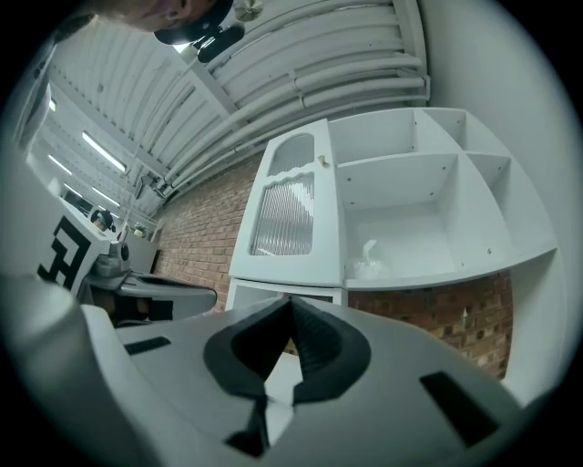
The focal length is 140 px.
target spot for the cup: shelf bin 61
**Question:** How far does the camera sit from the surface at column 376, row 298? Tell me briefly.
**Answer:** Estimated at 15.6 inches.

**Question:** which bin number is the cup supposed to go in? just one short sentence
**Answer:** the cup should go in shelf bin 61.

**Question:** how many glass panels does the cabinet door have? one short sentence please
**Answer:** the cabinet door has two glass panels.

**Question:** Which is closer to where the photo was taken from, the surface at column 193, row 139 or the small knob at column 322, row 160? Answer in a sentence.
**Answer:** I'd say the small knob at column 322, row 160.

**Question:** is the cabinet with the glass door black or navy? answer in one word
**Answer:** white

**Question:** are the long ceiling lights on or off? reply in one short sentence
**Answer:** the ceiling lights are on.

**Question:** How much more distant than the surface at column 271, row 284 is the surface at column 197, row 191? Tell me briefly.
**Answer:** by 53.9 inches

